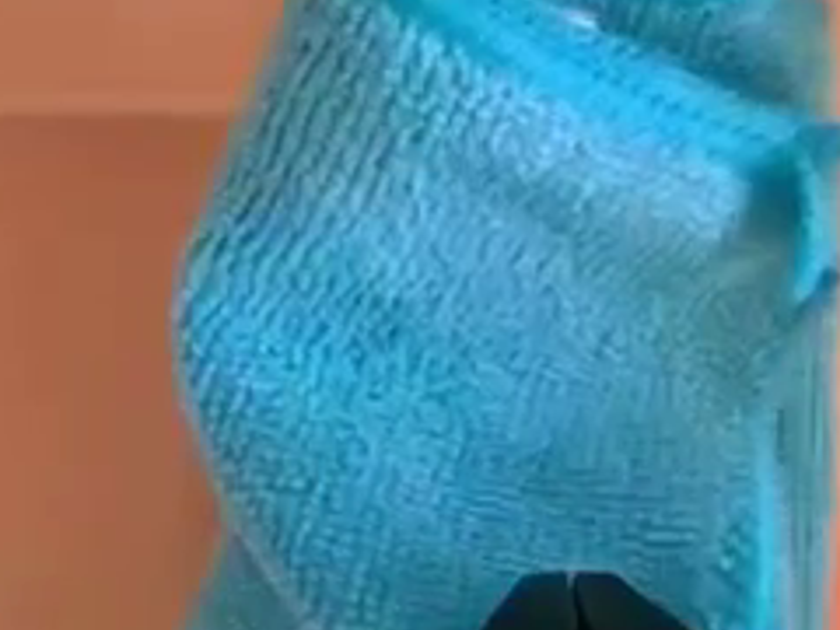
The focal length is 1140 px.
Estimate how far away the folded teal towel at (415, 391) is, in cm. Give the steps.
Physical size: about 8.1 cm
Edge pixels: (180, 368), (831, 433)
Apparent size = sqrt((831 - 180)^2 + (433 - 368)^2) = 654 px
Depth = focal length * physical size / apparent size = 1140 * 8.1 / 654 = 14.1 cm
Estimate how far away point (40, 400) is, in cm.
15.8
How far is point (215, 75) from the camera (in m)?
0.167
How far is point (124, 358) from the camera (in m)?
0.161
